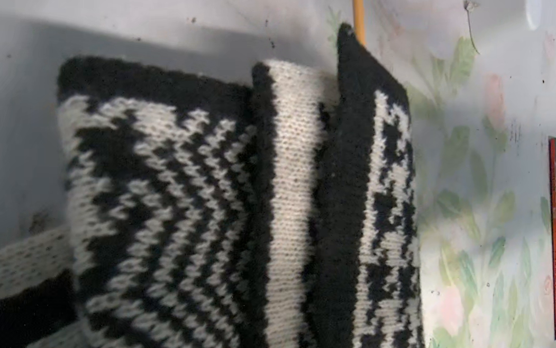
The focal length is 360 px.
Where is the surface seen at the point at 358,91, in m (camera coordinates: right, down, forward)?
(0.028, -0.025, 0.125)

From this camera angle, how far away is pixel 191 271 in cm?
9.4

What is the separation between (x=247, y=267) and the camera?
10.8cm

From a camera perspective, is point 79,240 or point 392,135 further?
point 392,135

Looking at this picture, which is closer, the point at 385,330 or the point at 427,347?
the point at 385,330

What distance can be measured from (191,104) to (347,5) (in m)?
0.147

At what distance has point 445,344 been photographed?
0.245 metres

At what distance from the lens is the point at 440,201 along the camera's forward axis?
25.9 centimetres

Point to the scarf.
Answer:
(229,264)

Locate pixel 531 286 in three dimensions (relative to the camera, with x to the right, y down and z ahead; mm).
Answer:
(275, 113, 347)

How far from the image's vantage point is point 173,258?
92mm

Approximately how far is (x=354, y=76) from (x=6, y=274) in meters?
0.115

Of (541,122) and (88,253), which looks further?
(541,122)

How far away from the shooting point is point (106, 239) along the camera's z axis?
0.085 metres

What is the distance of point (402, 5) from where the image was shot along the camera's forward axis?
25.2cm

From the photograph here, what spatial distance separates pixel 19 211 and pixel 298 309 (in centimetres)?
9.2

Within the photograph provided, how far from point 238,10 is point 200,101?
0.082m

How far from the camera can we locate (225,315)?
3.91 inches
